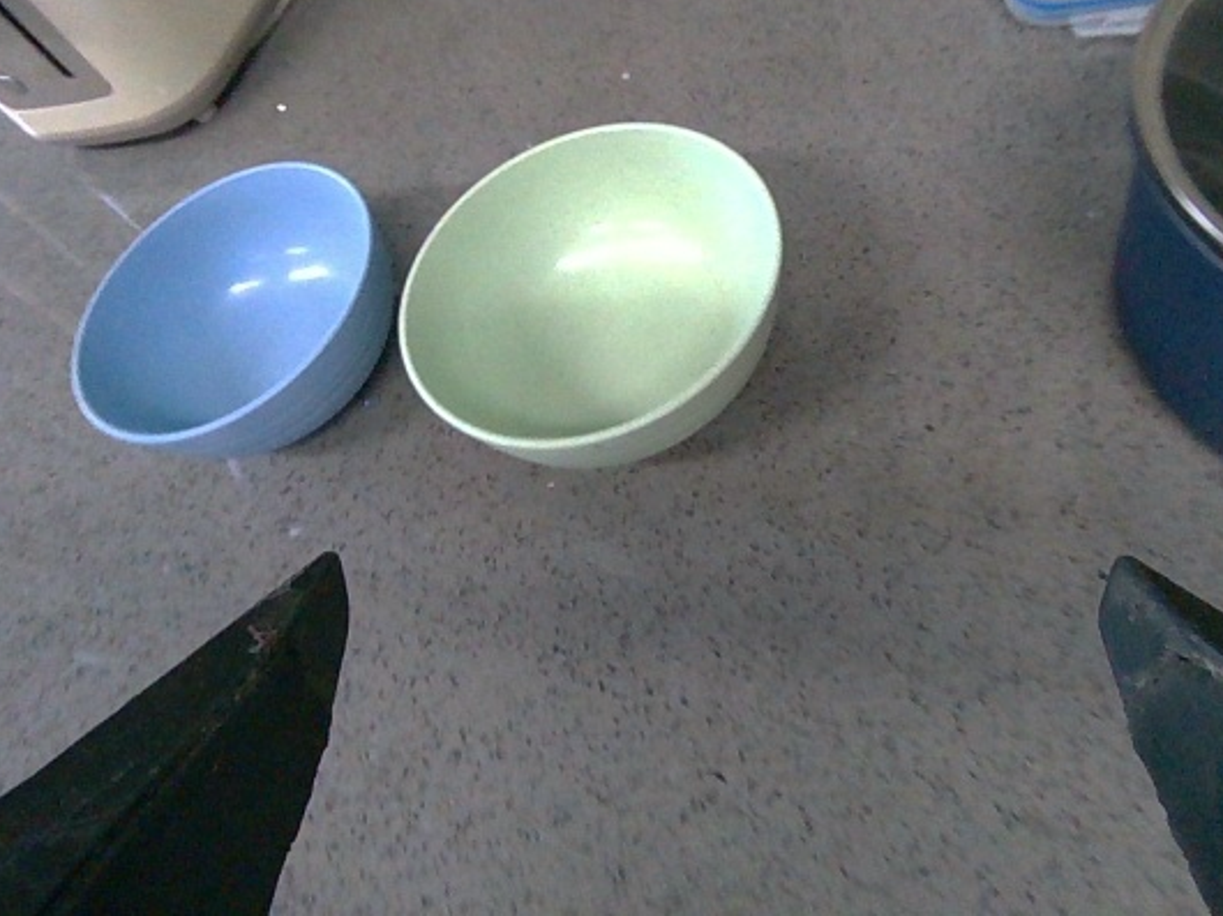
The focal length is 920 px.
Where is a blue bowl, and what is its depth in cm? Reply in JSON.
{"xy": [234, 308], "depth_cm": 40.3}
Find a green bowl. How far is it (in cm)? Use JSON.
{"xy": [591, 294], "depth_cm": 35.4}
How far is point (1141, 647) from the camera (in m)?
0.092
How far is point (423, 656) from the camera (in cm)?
30.6
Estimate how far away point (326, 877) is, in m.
0.277
